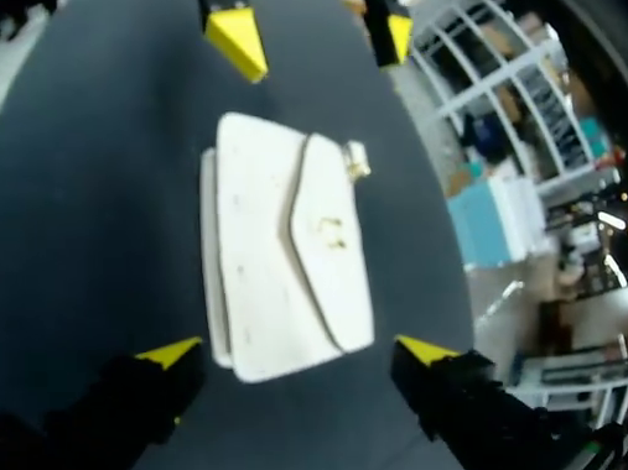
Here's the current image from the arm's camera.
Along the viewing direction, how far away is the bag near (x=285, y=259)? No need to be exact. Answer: Around 19 centimeters.
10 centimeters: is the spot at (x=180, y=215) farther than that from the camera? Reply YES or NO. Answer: YES
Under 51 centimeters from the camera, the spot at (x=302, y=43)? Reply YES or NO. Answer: YES
